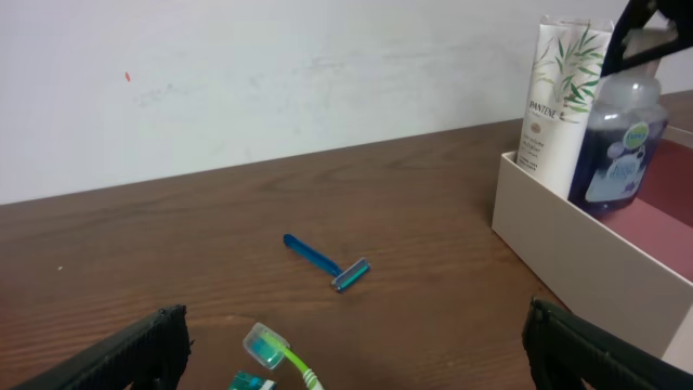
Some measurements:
Operator: Scanning the image like a line of Arabic text, which would you come to first, the blue razor at column 348, row 276 or the white shampoo tube at column 574, row 38?
Robot: the white shampoo tube
Operator: In this photo, which way should my eyes move to go from the blue razor at column 348, row 276 to the white shampoo tube at column 574, row 38, left or right?
Robot: right
